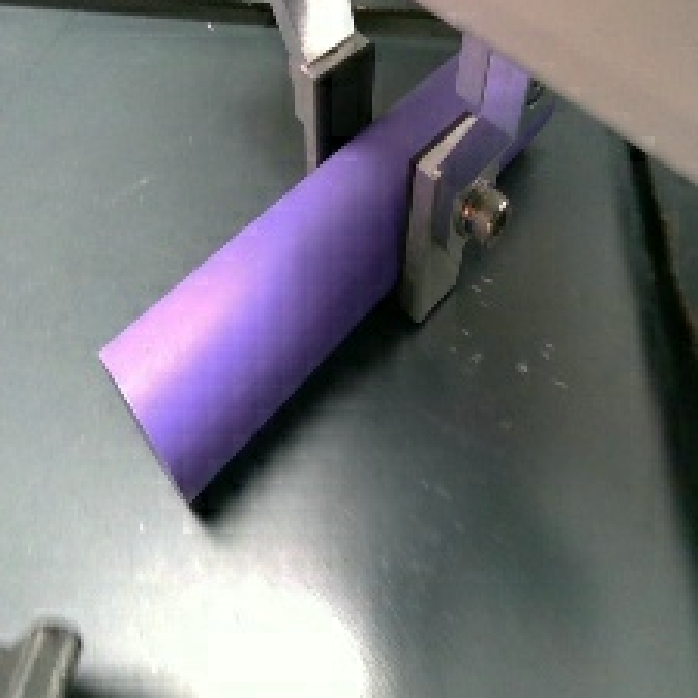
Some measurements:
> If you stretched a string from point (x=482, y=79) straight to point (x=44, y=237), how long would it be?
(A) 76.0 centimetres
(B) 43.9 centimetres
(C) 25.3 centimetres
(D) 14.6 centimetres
(D) 14.6 centimetres
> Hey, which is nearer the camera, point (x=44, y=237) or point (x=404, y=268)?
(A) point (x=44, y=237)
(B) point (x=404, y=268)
(B) point (x=404, y=268)
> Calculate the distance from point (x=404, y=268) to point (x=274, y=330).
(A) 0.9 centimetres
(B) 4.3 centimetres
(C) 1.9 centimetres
(B) 4.3 centimetres
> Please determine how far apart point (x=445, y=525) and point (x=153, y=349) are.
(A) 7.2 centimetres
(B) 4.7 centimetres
(A) 7.2 centimetres
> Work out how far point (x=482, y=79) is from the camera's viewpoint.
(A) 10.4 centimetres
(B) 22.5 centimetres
(A) 10.4 centimetres
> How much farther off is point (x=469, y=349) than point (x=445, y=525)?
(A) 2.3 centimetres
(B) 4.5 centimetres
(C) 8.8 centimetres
(A) 2.3 centimetres
